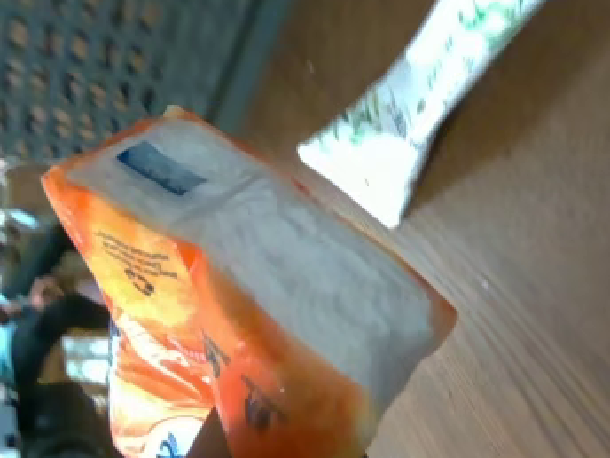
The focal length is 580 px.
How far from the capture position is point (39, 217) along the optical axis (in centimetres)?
223.8

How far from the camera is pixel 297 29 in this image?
19.29 inches

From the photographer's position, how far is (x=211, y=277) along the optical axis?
0.261 feet

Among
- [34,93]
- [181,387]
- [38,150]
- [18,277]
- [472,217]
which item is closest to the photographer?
[181,387]

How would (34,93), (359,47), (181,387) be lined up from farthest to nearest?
(34,93) > (359,47) > (181,387)

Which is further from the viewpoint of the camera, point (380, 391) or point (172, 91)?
point (172, 91)

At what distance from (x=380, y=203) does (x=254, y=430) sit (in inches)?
11.54

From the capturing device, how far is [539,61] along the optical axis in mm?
294

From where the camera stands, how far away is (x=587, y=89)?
10.75 inches

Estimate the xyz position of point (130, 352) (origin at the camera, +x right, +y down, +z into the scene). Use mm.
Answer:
(-34, 24, 111)

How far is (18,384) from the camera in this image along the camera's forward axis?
0.511 m

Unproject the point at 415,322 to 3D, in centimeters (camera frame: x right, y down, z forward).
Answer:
(1.5, 1.3, 8.1)

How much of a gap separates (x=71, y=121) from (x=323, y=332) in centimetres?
47.4

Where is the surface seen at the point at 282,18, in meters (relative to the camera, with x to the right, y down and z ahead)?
(-0.020, -0.188, 0.512)

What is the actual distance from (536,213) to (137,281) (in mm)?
239

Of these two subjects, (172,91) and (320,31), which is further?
(172,91)

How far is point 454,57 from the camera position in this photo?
11.48 inches

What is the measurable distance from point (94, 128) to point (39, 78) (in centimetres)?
7.1

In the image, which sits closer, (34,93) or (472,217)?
(472,217)

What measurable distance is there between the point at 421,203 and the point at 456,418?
0.123 m

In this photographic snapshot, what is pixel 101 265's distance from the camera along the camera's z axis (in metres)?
0.100

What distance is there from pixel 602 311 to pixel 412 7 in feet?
0.730

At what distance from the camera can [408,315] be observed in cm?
8.2
